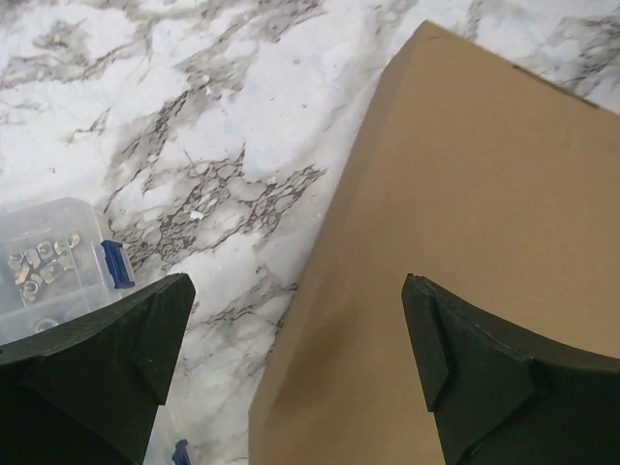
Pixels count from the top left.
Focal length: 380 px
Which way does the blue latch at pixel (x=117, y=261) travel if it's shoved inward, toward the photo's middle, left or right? Right
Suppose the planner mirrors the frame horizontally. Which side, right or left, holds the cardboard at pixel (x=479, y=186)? Left
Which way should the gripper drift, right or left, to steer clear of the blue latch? Right
